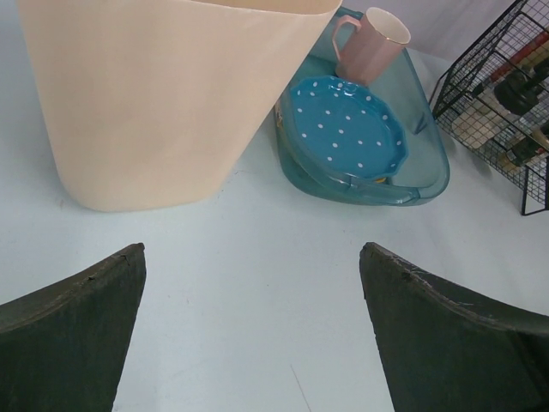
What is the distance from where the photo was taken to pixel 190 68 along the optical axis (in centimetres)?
21.6

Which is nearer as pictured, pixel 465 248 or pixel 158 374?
pixel 158 374

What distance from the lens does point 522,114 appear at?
58.9cm

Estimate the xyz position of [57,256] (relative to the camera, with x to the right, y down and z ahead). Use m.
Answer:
(-0.210, 0.048, 0.343)

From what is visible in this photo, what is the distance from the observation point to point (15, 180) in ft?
1.181

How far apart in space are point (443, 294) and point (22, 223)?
0.381 meters

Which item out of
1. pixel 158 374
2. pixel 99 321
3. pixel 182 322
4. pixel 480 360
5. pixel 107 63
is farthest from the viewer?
pixel 182 322

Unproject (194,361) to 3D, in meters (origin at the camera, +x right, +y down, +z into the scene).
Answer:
(-0.077, 0.149, 0.348)

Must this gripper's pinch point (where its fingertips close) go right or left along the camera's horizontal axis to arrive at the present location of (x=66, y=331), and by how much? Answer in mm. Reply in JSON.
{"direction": "left", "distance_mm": 40}

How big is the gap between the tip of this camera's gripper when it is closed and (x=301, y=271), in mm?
304

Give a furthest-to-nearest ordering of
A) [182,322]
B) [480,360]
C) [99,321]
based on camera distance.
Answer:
[182,322] > [99,321] > [480,360]

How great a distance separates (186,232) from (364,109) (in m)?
0.356

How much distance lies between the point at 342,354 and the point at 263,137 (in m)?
0.298

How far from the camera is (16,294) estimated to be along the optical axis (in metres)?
0.315

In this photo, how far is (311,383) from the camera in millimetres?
385

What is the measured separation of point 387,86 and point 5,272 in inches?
24.12

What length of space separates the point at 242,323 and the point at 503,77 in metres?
0.558

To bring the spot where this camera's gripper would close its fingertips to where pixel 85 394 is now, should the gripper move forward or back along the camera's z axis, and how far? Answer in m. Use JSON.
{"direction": "back", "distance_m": 0.055}

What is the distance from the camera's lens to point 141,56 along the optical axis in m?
0.203

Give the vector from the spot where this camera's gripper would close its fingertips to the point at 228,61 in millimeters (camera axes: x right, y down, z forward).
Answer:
(-19, -107, 73)

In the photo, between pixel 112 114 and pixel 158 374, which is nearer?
pixel 112 114

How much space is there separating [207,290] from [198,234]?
0.064m

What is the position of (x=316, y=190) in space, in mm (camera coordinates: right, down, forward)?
(54, -20, 484)

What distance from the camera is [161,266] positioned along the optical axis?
379 millimetres

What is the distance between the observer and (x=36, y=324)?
0.073 m

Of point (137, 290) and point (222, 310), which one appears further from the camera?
point (222, 310)

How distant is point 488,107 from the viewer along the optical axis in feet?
1.977
